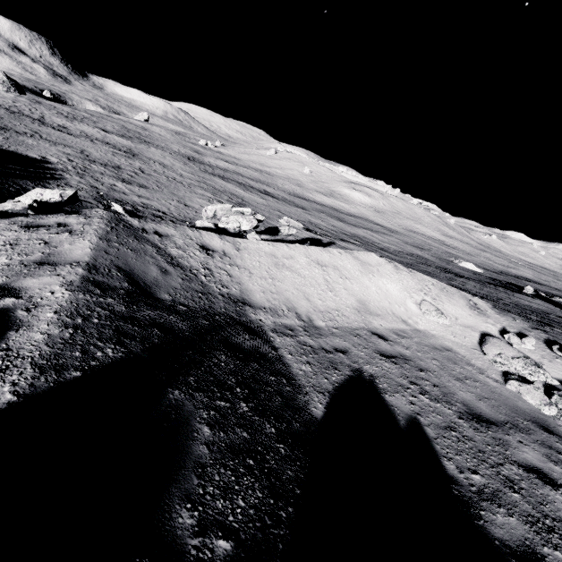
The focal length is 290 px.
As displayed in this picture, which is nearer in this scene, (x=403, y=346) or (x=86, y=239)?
(x=86, y=239)

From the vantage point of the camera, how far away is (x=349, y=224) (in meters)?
62.4

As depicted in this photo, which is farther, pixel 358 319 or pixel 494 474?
pixel 358 319

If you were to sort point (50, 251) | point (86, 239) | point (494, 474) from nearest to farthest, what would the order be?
point (494, 474) → point (50, 251) → point (86, 239)

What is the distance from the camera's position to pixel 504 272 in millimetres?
75082

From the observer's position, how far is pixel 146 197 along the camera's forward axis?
3032cm

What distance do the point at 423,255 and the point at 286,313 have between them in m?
57.2

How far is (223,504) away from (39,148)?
4535cm

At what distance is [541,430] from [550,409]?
1035mm

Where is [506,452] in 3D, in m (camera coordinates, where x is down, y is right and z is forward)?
(3.11, 4.09, 5.21)

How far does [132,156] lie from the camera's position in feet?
162

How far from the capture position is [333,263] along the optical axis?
10.7 m

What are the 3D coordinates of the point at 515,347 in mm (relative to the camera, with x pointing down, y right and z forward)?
(2154, 7578, 9285)

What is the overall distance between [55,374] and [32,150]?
41.0 metres

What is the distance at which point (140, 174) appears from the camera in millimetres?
39291

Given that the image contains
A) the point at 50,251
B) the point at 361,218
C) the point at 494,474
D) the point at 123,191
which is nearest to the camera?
the point at 494,474

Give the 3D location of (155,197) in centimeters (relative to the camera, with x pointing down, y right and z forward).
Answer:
(-922, -1382, 3149)

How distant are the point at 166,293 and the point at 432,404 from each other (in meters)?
6.02

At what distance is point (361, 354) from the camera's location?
7.03 meters

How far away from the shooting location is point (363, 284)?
1048 cm

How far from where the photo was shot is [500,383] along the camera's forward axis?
768 cm

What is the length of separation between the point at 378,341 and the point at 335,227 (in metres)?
46.3
